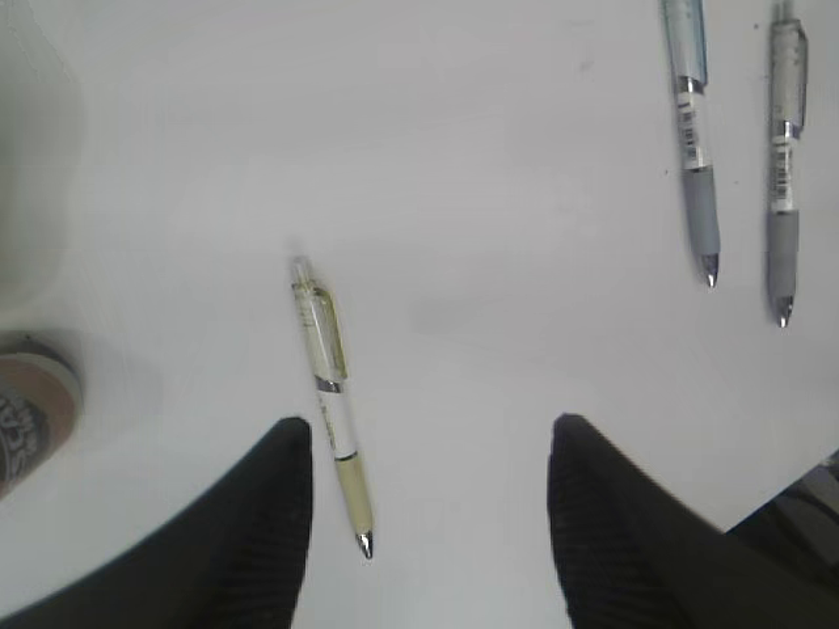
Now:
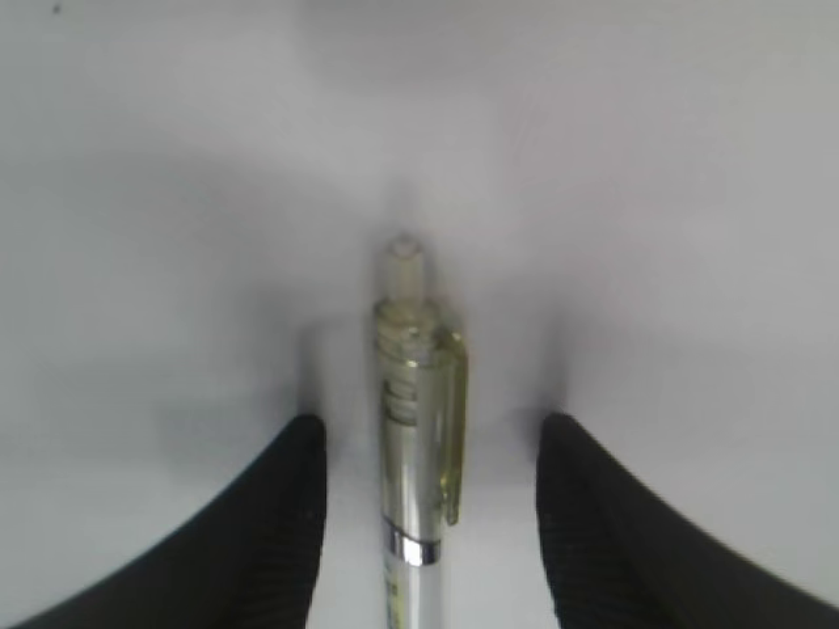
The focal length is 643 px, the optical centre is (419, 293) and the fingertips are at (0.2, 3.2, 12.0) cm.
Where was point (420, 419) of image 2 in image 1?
[316, 324]
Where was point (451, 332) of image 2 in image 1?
[322, 290]
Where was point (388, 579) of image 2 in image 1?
[321, 406]
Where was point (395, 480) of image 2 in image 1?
[314, 353]
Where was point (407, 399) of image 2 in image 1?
[309, 316]
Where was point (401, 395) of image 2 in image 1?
[306, 314]
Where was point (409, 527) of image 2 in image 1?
[326, 374]
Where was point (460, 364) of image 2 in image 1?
[327, 301]
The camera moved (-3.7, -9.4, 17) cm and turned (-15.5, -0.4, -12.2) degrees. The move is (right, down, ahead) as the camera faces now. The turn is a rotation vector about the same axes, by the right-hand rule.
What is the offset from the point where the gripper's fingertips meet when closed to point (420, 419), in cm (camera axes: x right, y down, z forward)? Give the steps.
Match in image 1: (316, 324)
Lens distortion: small
Without the rotation = (316, 324) rotated by (15.5, 0.4, 12.2) degrees = (332, 126)
Disparity in y = 126 - 419 = -293 px
Pixels from centre = 126 - 293 = -167 px
Depth = (focal length * move down - pixels from centre * move ahead) / disparity = (643 * (-9.4) - (-167) * 17) / (-293) = (-6044.2 - (-2839)) / (-293) = -3205.2 / (-293) = 10.9 cm
Right of the camera = (x - centre x) * depth / focal length = (420 - 419) * 10.9 / 643 = 0.0 cm
Down from the camera = (y - centre y) * depth / focal length = (419 - 293) * 10.9 / 643 = 2.1 cm
From the fingertips = (right, down, depth) - fingertips = (0.0, 2.1, 10.9) - (0.2, 3.2, 12.0) = (-0.2, -1.1, -1.1) cm
Would the fingertips close on that exact spot? maybe
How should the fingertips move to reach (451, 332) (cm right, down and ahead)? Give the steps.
Match in image 1: (322, 290)
Lens distortion: small
Without the rotation = (322, 290) rotated by (15.5, 0.4, 12.2) degrees = (345, 92)
Disparity in y = 92 - 332 = -240 px
Pixels from centre = 92 - 293 = -201 px
Depth = (focal length * move down - pixels from centre * move ahead) / disparity = (643 * (-9.4) - (-201) * 17) / (-240) = (-6044.2 - (-3417)) / (-240) = -2627.2 / (-240) = 10.9 cm
Right of the camera = (x - centre x) * depth / focal length = (451 - 419) * 10.9 / 643 = 0.5 cm
Down from the camera = (y - centre y) * depth / focal length = (332 - 293) * 10.9 / 643 = 0.7 cm
From the fingertips = (right, down, depth) - fingertips = (0.5, 0.7, 10.9) - (0.2, 3.2, 12.0) = (0.3, -2.5, -1.1) cm
Would the fingertips close on that exact spot? no
